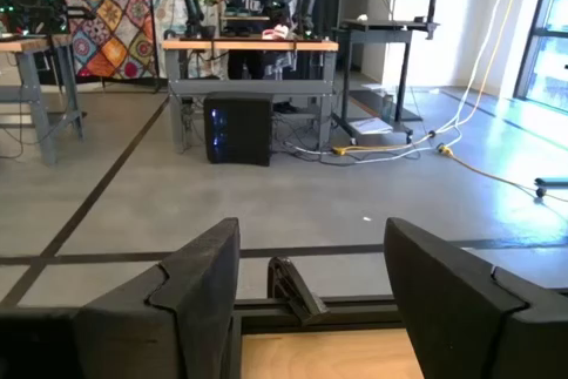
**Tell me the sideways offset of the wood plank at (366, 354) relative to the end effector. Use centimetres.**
5.7 cm right

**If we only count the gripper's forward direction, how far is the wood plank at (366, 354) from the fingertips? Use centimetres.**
Approx. 12.8 cm

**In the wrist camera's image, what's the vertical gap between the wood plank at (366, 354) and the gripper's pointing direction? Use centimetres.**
17.5 cm down

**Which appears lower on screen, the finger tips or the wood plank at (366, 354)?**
The wood plank at (366, 354)

